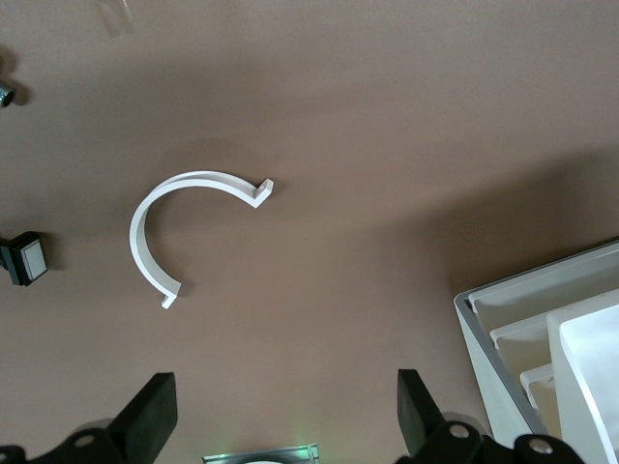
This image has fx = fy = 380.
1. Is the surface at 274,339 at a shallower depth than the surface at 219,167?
No
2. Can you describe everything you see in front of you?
A white, C-shaped curved piece lies on a plain brownish-beige surface, with a white, grey-edged unit with compartments at the right. Small dark objects are partly visible at the left edge, and a greenish item is cut off at the bottom. Your two black gripper fingers reach in from the bottom of the view.
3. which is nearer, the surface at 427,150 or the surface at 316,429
surface at 427,150
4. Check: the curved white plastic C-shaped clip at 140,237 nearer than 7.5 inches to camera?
No
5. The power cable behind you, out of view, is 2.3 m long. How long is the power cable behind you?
2.3 m
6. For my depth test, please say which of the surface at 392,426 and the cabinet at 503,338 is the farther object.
surface at 392,426
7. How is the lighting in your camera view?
The lighting is somewhat dim, with soft shadows on the surface and a darker one beside the white unit.
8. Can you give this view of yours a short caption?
White curved piece on a beige surface
